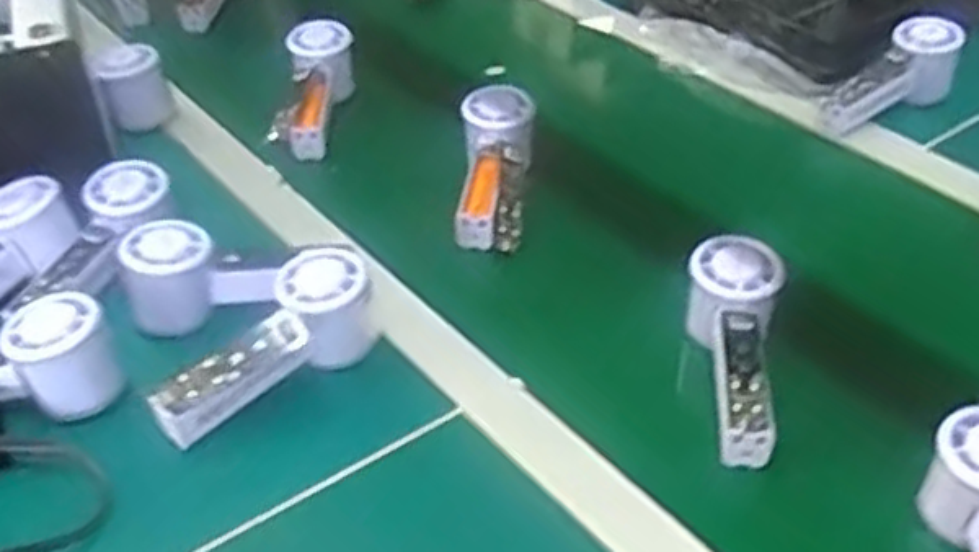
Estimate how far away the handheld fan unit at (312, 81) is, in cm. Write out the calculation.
Edges: (329, 18), (302, 161)
True size ~ 13.1 cm
Size in the image = sqrt((329 - 302)**2 + (161 - 18)**2) = 146 px
Focal length ~ 1030 px
Distance from the camera = focal length * true size / size in the image = 1030 * 13.1 / 146 = 92.4 cm
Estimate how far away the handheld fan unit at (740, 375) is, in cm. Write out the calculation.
Edges: (737, 234), (730, 467)
True size ~ 14.5 cm
Size in the image = sqrt((737 - 730)**2 + (467 - 234)**2) = 233 px
Distance from the camera = focal length * true size / size in the image = 1030 * 14.5 / 233 = 64.1 cm
